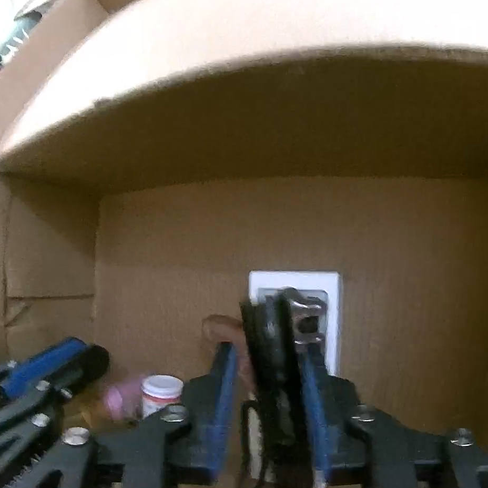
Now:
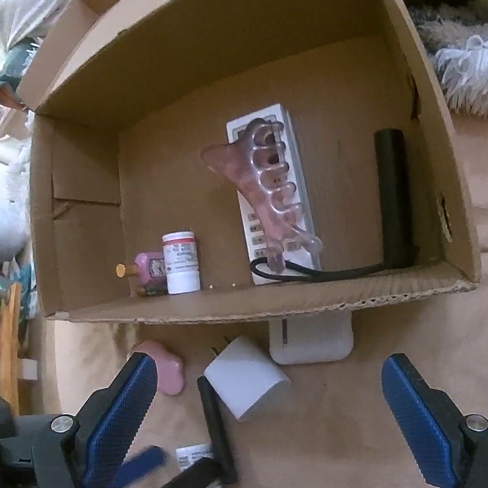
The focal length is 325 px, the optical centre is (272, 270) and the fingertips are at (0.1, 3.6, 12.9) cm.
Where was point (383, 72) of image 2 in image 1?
[487, 240]
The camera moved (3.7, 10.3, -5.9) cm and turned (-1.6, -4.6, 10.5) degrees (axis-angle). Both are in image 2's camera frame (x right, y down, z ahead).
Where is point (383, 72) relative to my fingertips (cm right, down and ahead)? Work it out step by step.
Match in image 1: (487, 240)
Lens distortion: large, but it mostly cancels out here
With the camera's turn undone = (487, 240) rotated by (1.6, 4.6, -10.5) degrees = (517, 185)
Disparity in x = 517 − 383 = 134 px
Pixels from centre = 517 − 272 = 245 px
Depth = (focal length × move right − pixels from centre × move ahead) / disparity = (325 × 3.7 − 245 × (-5.9)) / 134 = (1202.5 − (-1445.5)) / 134 = 2648 / 134 = 19.8 cm
Right of the camera ≈ 8.2 cm
Down from the camera ≈ -14.7 cm
Offset = (right, down, depth) − fingertips = (8.2, -14.7, 19.8) − (0.1, 3.6, 12.9) = (8.1, -18.3, 6.9) cm
Between the fingers? no
